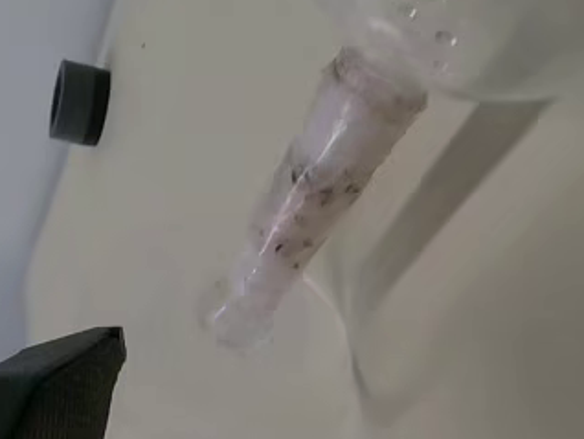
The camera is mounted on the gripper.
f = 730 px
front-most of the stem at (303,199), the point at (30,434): The point at (30,434).
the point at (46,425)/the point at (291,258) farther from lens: The point at (291,258).
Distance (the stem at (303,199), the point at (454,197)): 3.1 cm.
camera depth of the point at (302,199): 15.3 cm.
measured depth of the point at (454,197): 15.0 cm.
